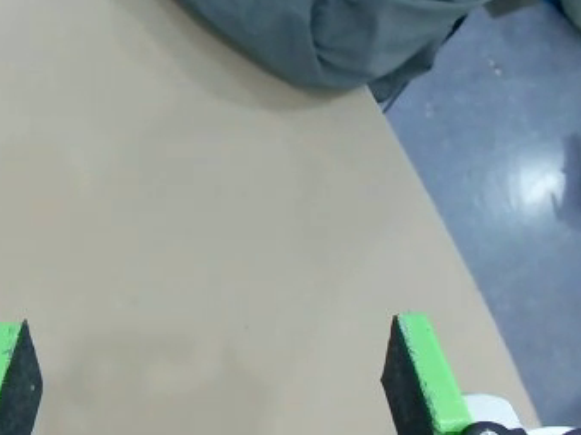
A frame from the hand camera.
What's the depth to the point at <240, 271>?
49.1 cm

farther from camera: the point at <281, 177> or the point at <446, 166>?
The point at <446, 166>

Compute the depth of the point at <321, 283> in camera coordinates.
50.8 cm

